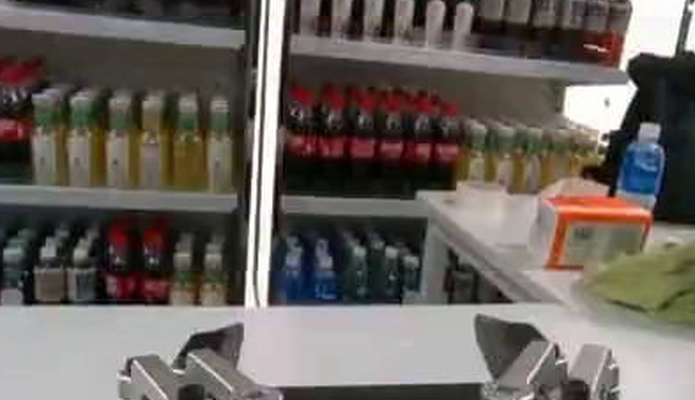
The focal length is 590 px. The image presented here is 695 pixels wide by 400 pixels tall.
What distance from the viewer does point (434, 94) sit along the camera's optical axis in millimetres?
1710

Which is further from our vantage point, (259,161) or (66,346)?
(259,161)

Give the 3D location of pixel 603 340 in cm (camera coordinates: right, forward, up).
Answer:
(26.9, 60.7, -14.7)

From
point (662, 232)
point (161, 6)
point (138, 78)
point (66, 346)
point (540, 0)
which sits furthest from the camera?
point (138, 78)

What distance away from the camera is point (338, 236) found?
1536 millimetres

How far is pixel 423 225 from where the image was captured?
1.621 m

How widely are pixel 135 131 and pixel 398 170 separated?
609 mm

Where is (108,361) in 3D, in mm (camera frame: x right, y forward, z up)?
(-196, 477, -133)

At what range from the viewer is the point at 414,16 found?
1386mm

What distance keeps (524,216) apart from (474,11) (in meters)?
0.563

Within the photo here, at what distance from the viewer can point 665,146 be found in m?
1.212

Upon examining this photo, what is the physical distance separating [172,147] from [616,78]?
110.1 cm

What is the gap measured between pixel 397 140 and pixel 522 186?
1.174 feet

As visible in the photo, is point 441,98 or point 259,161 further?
point 441,98

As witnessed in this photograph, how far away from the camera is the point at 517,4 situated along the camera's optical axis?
1405mm

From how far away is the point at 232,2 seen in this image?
51.33 inches

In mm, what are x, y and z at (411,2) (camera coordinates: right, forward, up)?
(147, 1353, 453)

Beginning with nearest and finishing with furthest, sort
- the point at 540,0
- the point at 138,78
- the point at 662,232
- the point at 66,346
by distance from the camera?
the point at 66,346 < the point at 662,232 < the point at 540,0 < the point at 138,78

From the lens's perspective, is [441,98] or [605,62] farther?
[441,98]

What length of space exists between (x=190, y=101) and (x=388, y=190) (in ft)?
1.652

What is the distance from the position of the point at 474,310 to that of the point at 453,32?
2.999 ft

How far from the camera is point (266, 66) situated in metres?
1.153

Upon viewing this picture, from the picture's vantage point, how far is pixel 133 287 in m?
1.327
